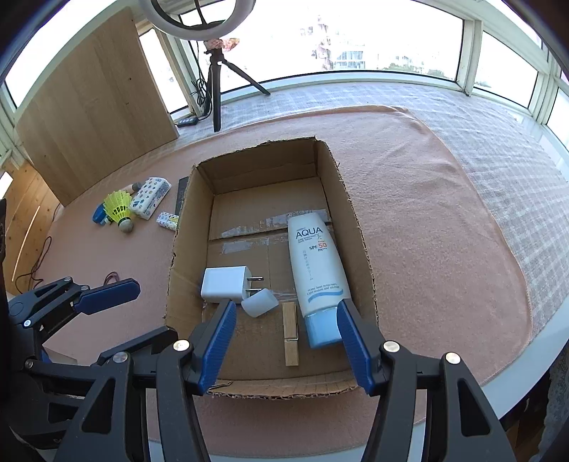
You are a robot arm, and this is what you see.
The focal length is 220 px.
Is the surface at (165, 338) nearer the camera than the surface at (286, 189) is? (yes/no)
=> yes
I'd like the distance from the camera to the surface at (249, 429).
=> 16.2 cm
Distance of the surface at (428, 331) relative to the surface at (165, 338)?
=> 23.4 cm
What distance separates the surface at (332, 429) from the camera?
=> 15.3 cm
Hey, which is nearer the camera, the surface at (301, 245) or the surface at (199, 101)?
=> the surface at (301, 245)
